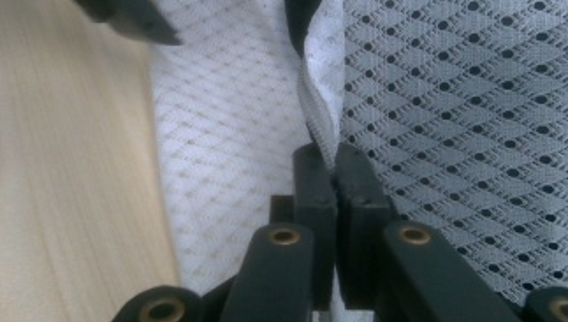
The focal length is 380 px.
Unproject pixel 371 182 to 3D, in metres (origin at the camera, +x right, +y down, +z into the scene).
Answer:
(0.020, 0.005, 0.088)

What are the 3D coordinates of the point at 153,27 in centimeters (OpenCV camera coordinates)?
(-4.4, -4.6, 12.9)

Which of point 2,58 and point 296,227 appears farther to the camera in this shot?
point 2,58

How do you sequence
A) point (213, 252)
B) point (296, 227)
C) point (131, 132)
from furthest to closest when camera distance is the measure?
1. point (131, 132)
2. point (213, 252)
3. point (296, 227)

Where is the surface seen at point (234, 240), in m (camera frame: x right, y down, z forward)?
(-0.016, 0.026, 0.125)

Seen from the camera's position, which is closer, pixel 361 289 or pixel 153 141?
pixel 361 289

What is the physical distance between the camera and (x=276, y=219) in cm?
8.5

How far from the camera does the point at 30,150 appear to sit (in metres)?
0.138

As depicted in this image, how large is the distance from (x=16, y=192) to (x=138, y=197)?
41mm

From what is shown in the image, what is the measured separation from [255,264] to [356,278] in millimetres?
27

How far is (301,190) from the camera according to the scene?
0.280 ft

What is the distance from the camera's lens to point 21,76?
0.146 m

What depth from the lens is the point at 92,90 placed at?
14.7 cm

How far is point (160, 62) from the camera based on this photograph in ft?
0.505

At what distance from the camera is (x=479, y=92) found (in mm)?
135

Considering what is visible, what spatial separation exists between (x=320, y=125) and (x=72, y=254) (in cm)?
9.3

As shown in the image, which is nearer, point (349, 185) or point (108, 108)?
point (349, 185)

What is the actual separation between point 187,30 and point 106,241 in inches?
3.47

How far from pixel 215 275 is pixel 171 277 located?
22 millimetres

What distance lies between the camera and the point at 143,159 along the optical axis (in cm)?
13.9

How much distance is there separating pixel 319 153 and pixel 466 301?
0.063 metres

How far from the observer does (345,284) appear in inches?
3.21

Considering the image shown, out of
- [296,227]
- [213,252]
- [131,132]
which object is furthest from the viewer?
[131,132]
